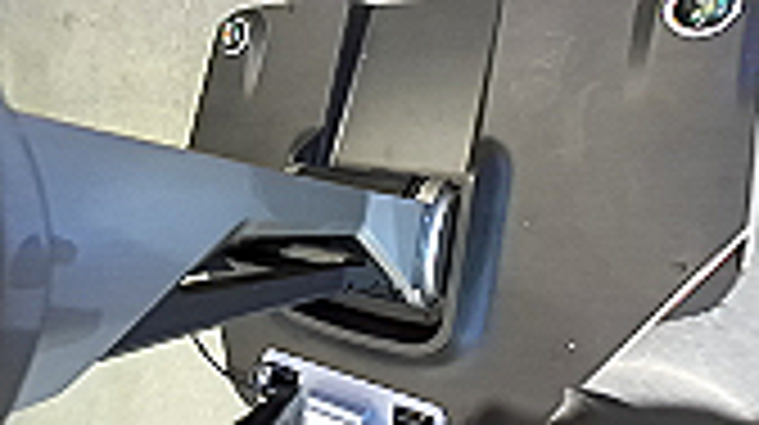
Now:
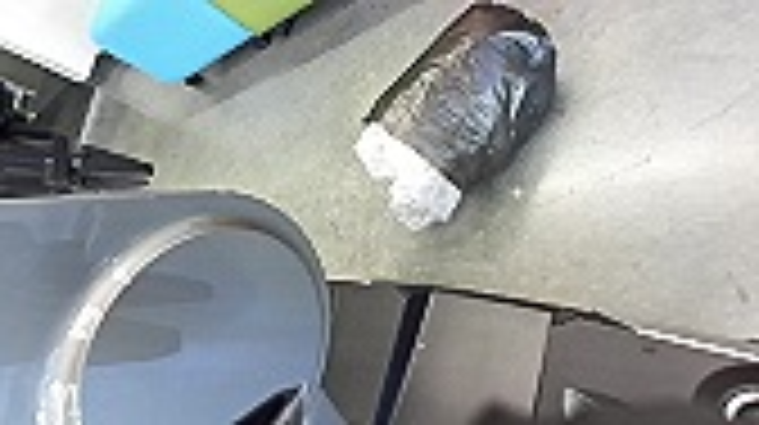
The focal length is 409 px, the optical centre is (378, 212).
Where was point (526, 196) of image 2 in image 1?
out of view
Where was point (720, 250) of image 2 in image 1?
out of view
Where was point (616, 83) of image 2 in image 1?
out of view
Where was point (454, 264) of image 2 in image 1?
hidden
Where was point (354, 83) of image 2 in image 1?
out of view
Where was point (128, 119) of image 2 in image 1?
out of view
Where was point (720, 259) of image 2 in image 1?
out of view
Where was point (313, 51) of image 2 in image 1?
out of view
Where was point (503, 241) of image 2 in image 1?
out of view
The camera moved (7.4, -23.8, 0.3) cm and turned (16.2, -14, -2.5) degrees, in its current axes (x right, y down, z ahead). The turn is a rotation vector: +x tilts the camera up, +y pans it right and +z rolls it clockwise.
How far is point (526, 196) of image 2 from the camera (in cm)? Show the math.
Same point in image 1: out of view, so can't triangulate
Estimated depth ≈ 78.4 cm
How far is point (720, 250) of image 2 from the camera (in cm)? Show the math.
Same point in image 1: out of view, so can't triangulate
Estimated depth ≈ 59.8 cm
